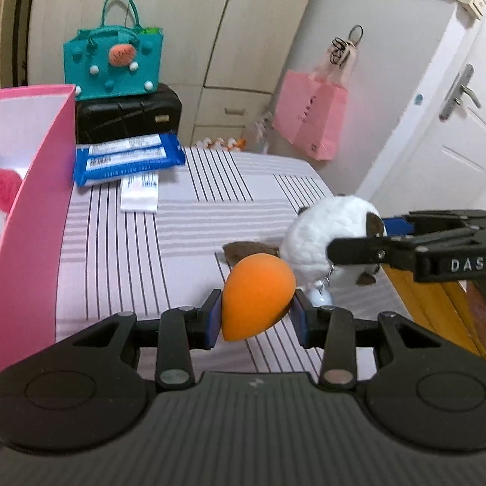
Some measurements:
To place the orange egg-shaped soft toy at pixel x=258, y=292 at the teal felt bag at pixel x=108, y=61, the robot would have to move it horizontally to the left in the image.
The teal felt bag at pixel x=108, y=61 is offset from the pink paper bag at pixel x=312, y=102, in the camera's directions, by 589 millimeters to the left, 18 millimeters up and 290 millimeters back.
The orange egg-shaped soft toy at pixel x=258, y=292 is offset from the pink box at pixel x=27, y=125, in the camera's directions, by 250 millimeters to the right, 145 millimeters down and 81 millimeters back.
